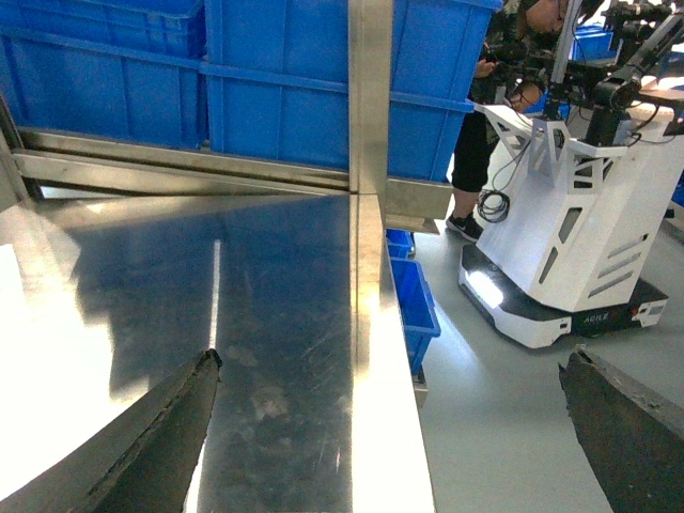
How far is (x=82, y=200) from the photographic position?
73.6 cm

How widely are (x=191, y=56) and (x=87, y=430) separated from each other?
68.4cm

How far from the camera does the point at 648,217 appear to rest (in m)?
1.430

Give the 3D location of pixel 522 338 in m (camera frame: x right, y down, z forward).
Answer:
(0.631, 0.264, 1.558)

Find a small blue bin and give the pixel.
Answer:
(412, 299)

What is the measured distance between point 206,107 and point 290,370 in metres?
0.645

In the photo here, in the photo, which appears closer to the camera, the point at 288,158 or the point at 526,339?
the point at 288,158

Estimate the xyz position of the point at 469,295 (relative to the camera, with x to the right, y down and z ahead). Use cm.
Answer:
(51.7, 12.7, 183.1)

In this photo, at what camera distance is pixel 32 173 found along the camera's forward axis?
2.427ft

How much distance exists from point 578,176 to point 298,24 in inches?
41.50

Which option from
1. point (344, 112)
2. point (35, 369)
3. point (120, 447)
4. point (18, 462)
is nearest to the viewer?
point (120, 447)

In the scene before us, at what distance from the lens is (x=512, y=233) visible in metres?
1.632

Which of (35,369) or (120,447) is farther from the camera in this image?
(35,369)

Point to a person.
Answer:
[481,128]

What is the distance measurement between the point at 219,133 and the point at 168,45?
6.84 inches

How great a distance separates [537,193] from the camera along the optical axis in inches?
60.07

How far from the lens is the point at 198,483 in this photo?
0.295 m

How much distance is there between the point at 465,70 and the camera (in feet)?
2.386

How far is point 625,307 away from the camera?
1.576 meters
